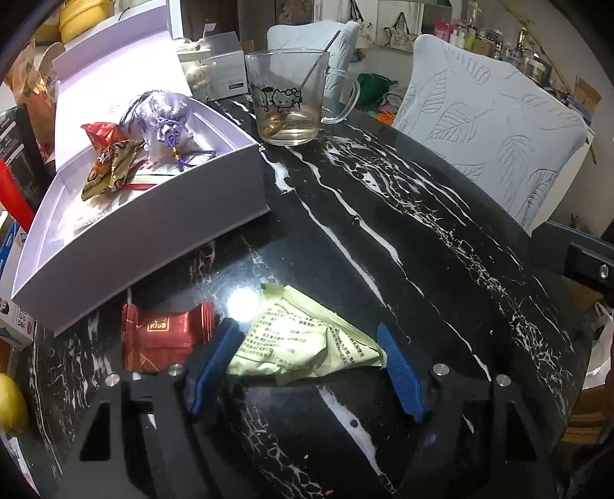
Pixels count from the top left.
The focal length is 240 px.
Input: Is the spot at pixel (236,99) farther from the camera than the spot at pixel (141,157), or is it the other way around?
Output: spot at pixel (236,99)
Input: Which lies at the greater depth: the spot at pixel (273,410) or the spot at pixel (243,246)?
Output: spot at pixel (243,246)
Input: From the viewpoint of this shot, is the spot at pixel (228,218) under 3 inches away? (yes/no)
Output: No.
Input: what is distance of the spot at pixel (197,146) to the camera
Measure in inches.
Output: 9.0
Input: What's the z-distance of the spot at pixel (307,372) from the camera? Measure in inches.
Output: 3.8
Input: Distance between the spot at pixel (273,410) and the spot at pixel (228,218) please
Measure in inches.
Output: 5.0
